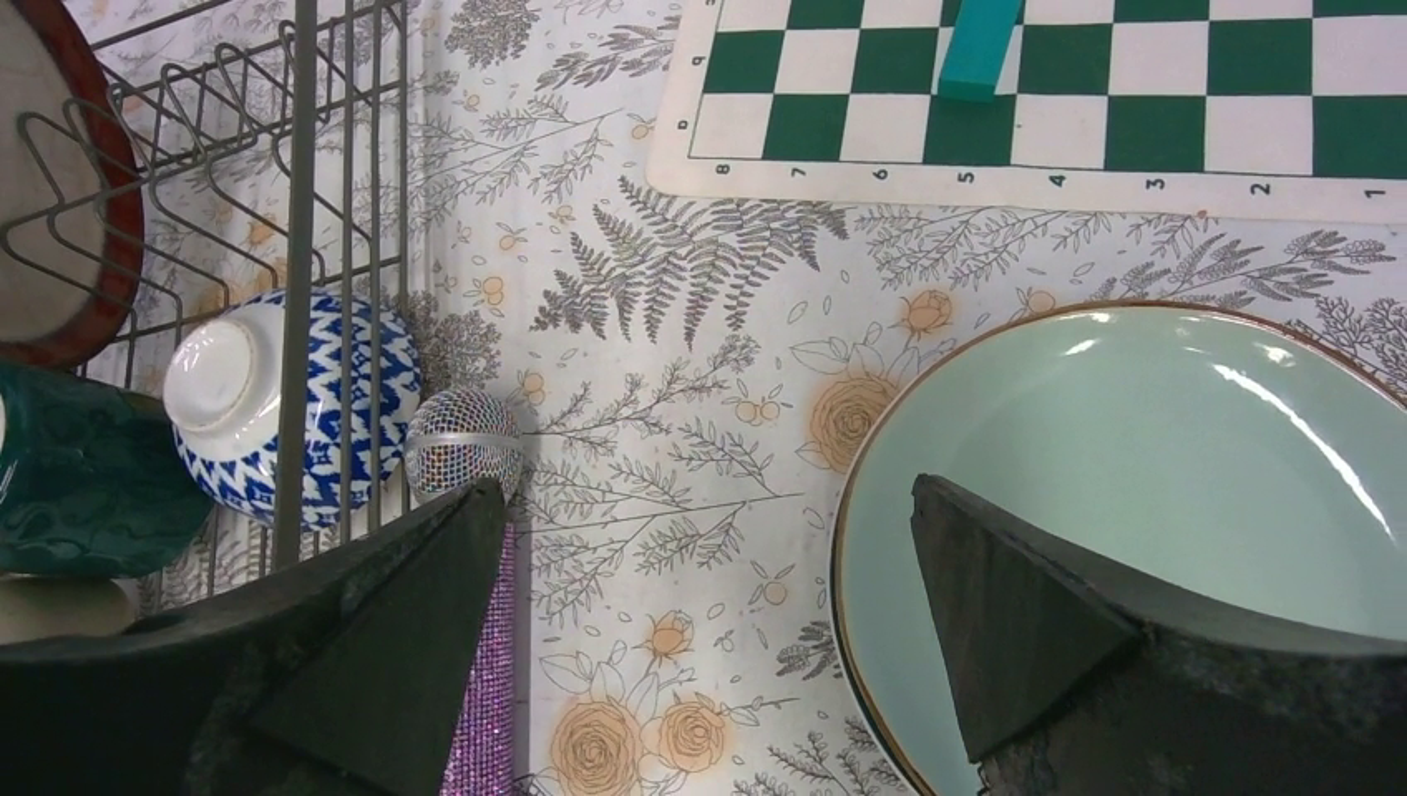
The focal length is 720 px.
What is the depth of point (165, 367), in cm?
40.7
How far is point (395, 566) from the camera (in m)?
0.10
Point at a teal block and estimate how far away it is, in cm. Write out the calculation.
Pixel: (964, 58)
Endpoints: (953, 39), (1004, 55)
Apparent size = √((1004 - 953)² + (55 - 39)²) = 53 px
Real size ≈ 2.3 cm
Depth = focal length × real size / apparent size = 720 × 2.3 / 53 = 31.2 cm
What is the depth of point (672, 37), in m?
0.38
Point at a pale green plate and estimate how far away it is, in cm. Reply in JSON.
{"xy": [1165, 430], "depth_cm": 26.7}
